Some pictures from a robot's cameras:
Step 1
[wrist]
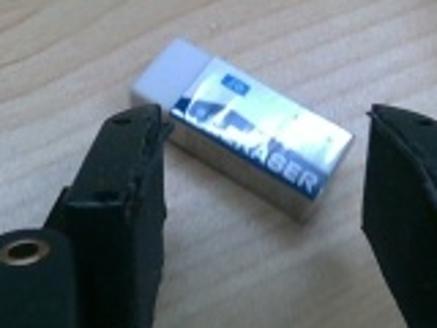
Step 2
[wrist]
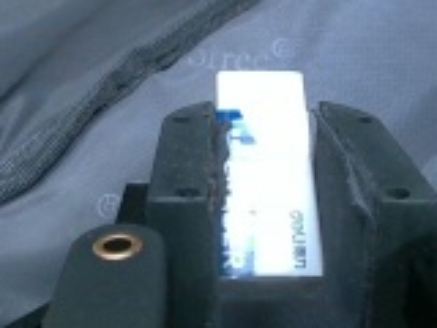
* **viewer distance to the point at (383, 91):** 14.9 cm
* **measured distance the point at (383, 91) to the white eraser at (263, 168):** 5.4 cm
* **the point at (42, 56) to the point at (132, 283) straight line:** 9.4 cm
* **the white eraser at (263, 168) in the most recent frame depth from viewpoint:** 11.1 cm
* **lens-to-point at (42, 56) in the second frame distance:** 14.4 cm
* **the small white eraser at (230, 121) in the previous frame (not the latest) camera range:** 11.6 cm
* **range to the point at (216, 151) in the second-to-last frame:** 11.7 cm
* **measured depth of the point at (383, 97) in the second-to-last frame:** 13.6 cm
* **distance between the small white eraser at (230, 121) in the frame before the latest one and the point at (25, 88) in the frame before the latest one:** 4.7 cm
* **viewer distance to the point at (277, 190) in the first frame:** 11.6 cm
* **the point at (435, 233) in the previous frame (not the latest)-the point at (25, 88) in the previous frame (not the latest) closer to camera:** the point at (435, 233) in the previous frame (not the latest)
